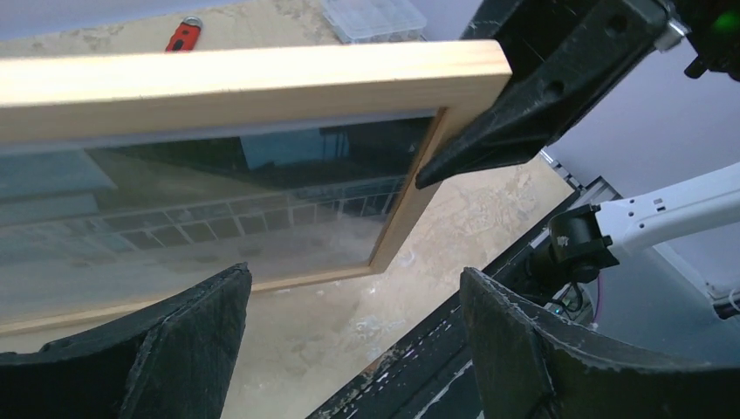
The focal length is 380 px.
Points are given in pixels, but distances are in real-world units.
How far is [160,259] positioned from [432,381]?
1.153 feet

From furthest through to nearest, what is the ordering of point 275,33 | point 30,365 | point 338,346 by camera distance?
point 275,33 > point 338,346 > point 30,365

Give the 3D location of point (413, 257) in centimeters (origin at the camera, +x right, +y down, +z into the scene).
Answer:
(5.5, 6.5, 55.0)

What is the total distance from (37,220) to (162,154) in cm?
8.7

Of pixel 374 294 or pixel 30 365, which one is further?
pixel 374 294

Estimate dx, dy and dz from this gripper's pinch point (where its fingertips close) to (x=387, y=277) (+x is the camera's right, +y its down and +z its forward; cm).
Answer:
(2.5, 6.5, 37.5)

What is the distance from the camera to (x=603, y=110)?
0.684m

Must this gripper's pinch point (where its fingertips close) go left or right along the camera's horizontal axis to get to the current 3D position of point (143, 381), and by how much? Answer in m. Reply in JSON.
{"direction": "left", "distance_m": 0.041}

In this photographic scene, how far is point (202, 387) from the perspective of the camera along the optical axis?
0.105m

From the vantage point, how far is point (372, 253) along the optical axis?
0.353 meters

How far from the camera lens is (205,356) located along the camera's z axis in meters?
0.106

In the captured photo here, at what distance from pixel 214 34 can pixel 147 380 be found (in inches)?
29.31

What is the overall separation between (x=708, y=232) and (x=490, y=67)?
721 millimetres

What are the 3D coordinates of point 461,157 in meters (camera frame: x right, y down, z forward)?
(0.045, -0.029, 0.196)

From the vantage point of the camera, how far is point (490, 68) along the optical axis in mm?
160

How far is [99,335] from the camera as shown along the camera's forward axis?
0.262ft

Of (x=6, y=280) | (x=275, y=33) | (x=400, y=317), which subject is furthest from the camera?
(x=275, y=33)

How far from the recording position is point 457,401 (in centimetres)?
46.1

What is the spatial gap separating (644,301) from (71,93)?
76.6 centimetres

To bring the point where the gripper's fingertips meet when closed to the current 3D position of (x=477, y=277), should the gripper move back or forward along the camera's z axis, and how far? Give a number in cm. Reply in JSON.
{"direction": "back", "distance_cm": 2.0}

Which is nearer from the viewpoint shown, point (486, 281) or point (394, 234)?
point (486, 281)

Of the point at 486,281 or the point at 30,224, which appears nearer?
the point at 486,281

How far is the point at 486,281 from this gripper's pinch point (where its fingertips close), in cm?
5.1

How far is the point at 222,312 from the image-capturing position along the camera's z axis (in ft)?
0.384

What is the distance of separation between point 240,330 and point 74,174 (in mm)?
104

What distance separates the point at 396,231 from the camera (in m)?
0.310

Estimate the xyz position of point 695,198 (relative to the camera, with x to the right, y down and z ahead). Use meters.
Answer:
(0.350, -0.016, 0.405)
